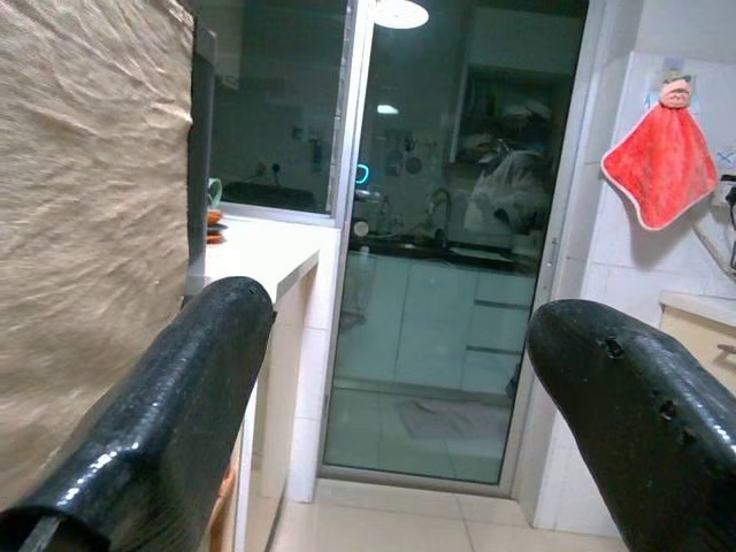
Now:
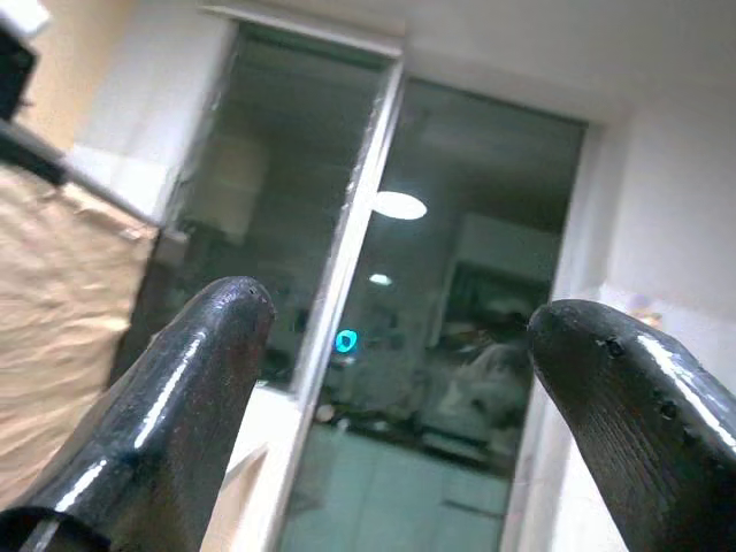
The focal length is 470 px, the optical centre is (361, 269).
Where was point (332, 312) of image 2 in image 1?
[351, 138]
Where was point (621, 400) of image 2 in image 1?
on the gripper
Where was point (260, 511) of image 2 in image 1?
[315, 327]
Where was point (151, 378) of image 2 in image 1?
on the gripper
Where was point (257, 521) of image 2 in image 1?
[313, 336]
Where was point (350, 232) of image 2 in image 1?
[356, 51]
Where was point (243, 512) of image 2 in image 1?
[300, 329]
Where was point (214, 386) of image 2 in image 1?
on the gripper
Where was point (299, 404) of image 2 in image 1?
[333, 231]
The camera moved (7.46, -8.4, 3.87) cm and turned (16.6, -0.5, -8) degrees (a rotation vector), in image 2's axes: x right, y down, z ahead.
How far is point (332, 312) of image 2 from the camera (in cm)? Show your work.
Match in image 1: (351, 138)
Lens distortion: small
Corrected for the turn = (351, 138) rotated by (-16.6, 0.5, 8) degrees = (364, 277)
Parallax in y = 277 - 312 = -35 px
Pixels from centre = 277 - 269 = 8 px
Depth = (focal length × move down - pixels from centre × move ahead) / parallax = (470 × (-8.4) - 8 × 3.87) / (-35) = (-3948 - 30.96) / (-35) = -3978.96 / (-35) = 113.7 cm
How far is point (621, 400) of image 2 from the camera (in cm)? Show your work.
Match in image 1: it moves with the camera, so can't triangulate
Estimated depth ≈ 7.1 cm
